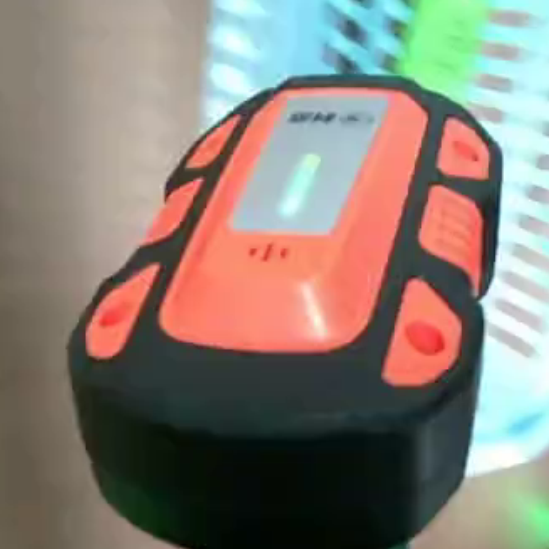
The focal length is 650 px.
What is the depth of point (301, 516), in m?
0.090
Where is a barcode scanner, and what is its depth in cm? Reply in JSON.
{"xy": [276, 358], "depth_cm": 9.1}
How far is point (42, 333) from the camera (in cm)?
40.7
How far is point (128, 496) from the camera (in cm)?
9.5
